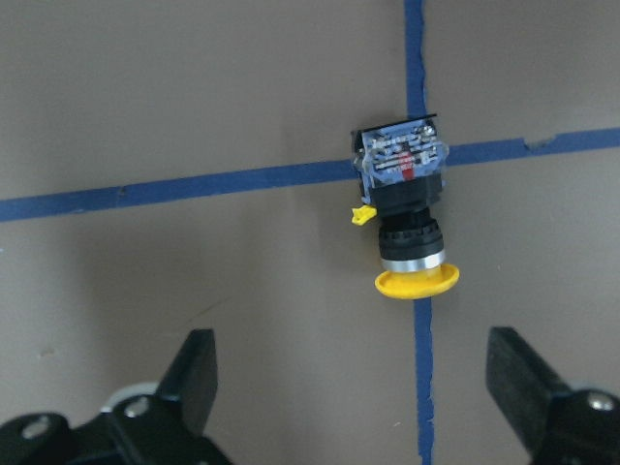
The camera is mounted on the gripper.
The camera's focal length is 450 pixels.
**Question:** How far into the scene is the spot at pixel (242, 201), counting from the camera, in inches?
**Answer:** 8.5

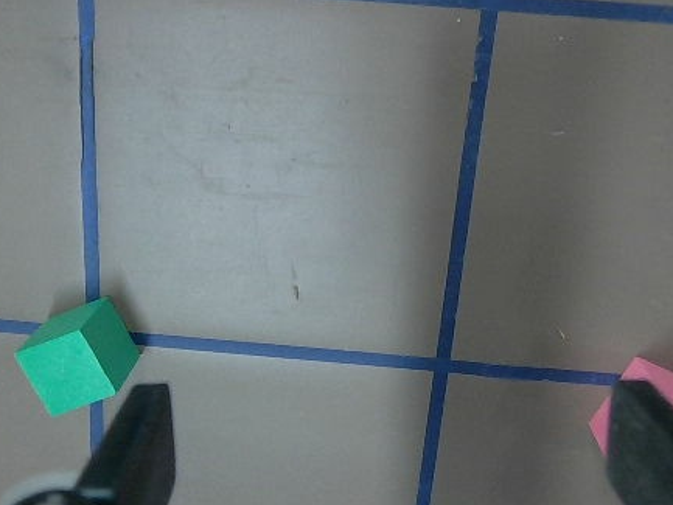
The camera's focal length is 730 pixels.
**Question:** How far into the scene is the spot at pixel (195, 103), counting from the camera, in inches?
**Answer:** 17.8

